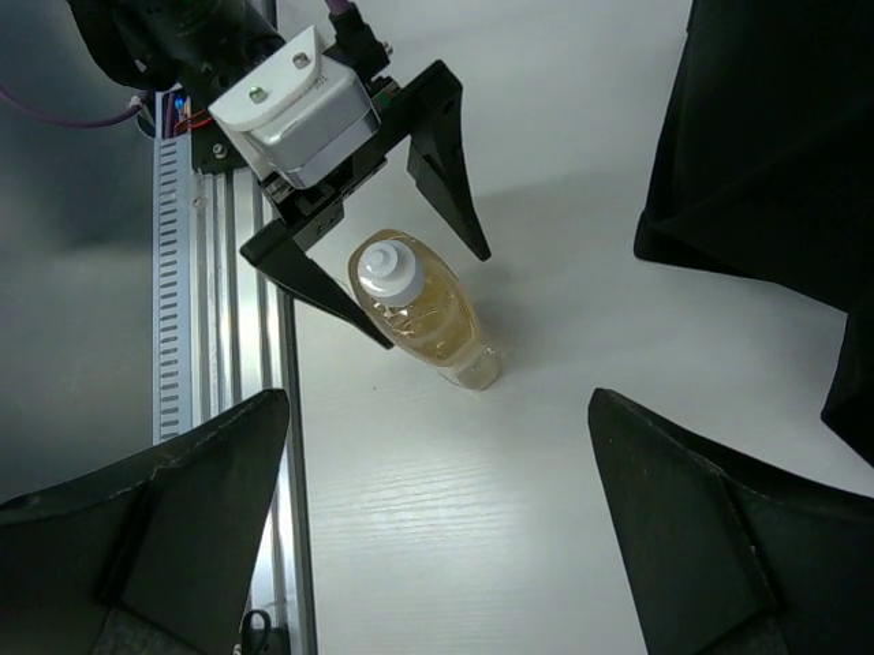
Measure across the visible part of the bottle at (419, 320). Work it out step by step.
Actual span: about 4.7 cm
Edge pixels: (396, 345), (458, 282)
Apparent span = sqrt((458 - 396)^2 + (345 - 282)^2) = 88 px
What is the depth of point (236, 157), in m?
0.508
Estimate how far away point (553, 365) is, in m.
0.411
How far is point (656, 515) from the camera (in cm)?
10.4
